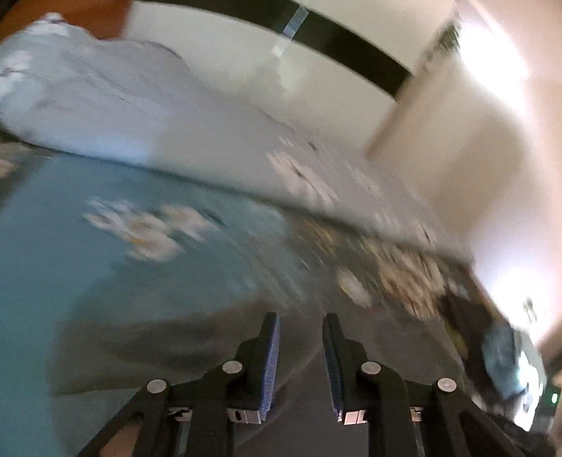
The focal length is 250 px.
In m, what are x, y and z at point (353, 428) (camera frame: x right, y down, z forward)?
(0.080, 0.226, 0.211)

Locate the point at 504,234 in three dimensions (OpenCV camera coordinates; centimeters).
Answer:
(185.3, -0.7, 148.4)

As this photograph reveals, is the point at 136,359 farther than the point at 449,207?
No

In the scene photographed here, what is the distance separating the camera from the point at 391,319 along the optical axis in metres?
0.395

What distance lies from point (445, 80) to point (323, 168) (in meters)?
3.234

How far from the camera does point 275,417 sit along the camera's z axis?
201 mm

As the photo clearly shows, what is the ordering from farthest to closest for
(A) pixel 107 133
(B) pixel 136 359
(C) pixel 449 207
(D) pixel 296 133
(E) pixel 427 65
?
1. (E) pixel 427 65
2. (C) pixel 449 207
3. (D) pixel 296 133
4. (A) pixel 107 133
5. (B) pixel 136 359

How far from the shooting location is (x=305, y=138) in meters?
1.104

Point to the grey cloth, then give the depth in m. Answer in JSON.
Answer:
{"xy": [151, 354], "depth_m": 0.209}

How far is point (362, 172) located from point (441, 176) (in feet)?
6.404

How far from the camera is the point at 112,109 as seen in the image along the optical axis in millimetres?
503

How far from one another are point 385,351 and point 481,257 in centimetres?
204.8

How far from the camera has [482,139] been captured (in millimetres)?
1867

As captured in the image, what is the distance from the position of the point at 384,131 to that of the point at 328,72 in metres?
2.272

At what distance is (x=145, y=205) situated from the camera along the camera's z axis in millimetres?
389

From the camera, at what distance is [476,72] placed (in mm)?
1947

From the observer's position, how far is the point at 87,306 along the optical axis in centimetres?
21.1

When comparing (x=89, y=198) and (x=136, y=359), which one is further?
(x=89, y=198)
